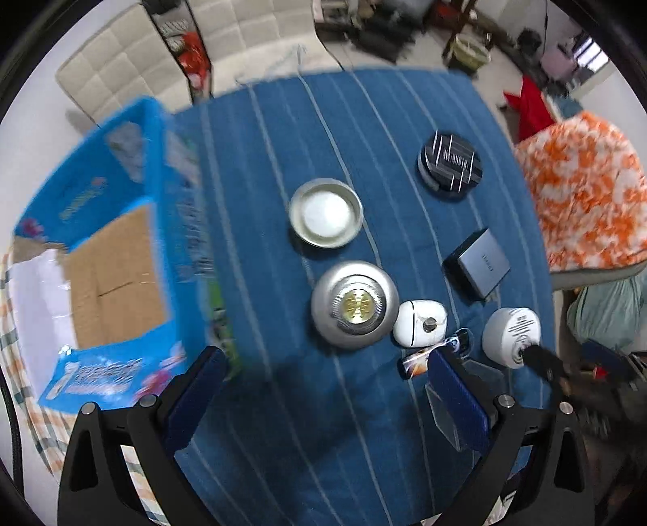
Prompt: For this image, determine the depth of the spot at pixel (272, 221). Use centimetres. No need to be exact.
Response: 21 centimetres.

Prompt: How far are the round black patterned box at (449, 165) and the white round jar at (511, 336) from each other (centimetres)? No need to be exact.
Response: 17 centimetres.

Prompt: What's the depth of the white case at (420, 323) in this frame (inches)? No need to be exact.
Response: 8 inches.

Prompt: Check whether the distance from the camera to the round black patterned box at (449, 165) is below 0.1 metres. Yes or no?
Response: No.

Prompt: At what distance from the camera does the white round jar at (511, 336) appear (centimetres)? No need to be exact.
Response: 18 centimetres.

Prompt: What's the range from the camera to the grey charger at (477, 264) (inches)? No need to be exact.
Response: 8 inches.

